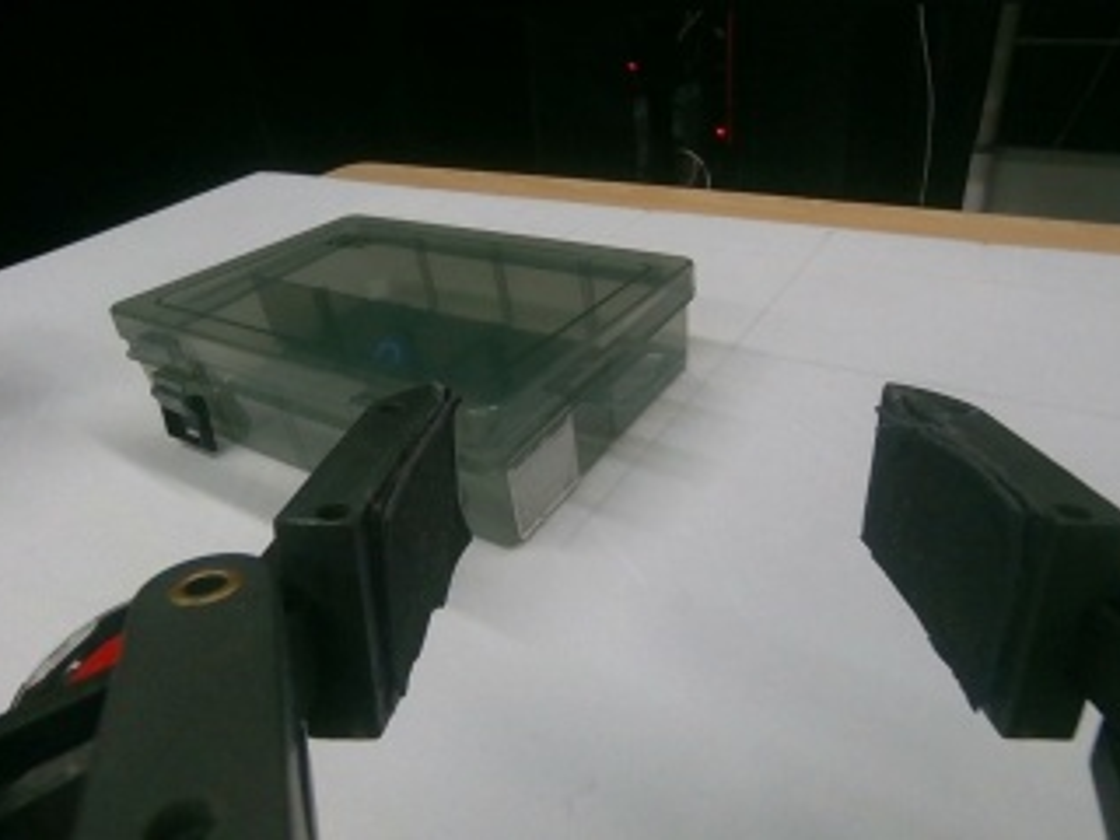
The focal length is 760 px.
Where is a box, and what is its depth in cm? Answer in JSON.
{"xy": [551, 386], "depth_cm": 23.4}
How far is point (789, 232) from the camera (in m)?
0.437
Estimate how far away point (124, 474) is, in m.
0.297
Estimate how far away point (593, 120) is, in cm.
187.8
